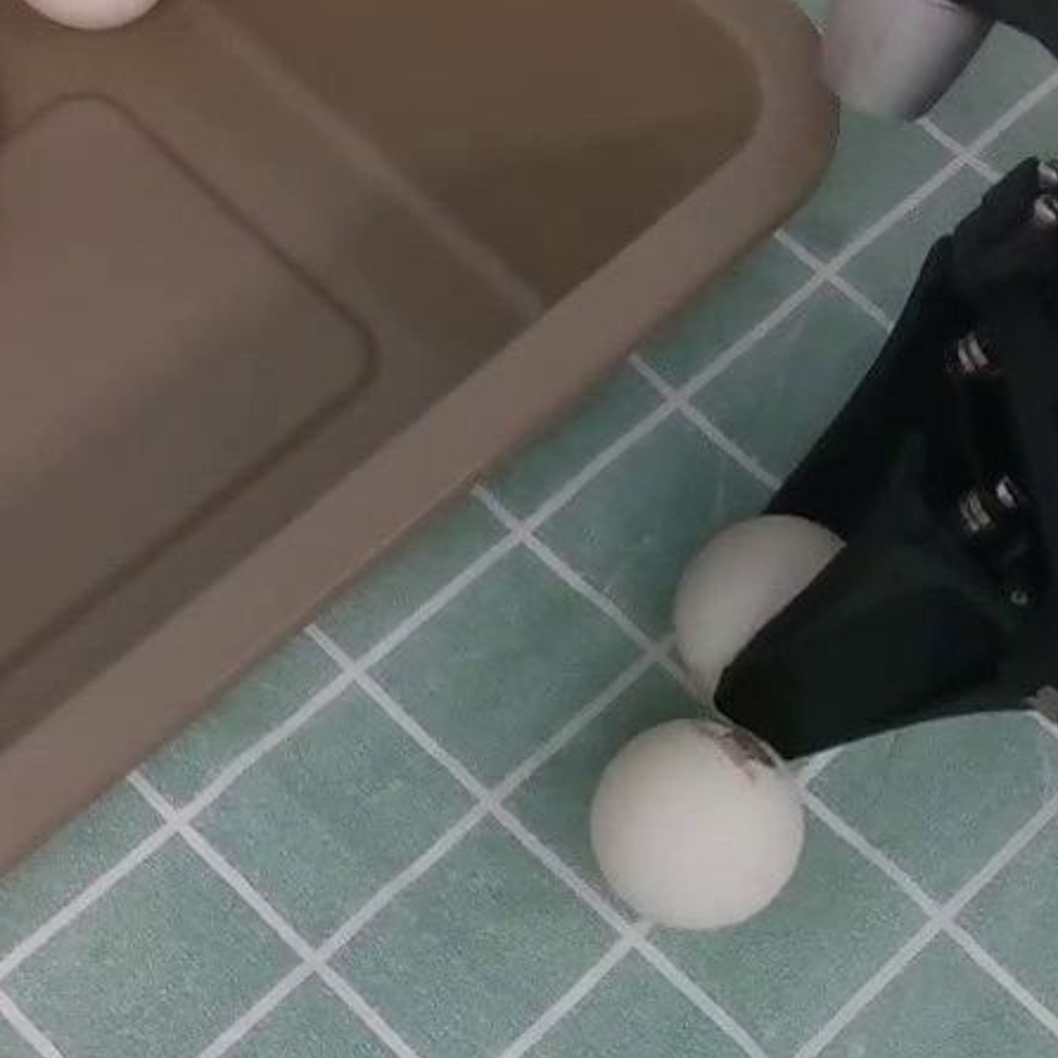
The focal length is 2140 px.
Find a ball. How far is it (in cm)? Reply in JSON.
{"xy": [700, 795], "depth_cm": 37.6}
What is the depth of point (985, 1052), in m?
0.41
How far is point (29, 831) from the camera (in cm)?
31.5
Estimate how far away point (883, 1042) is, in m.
0.41
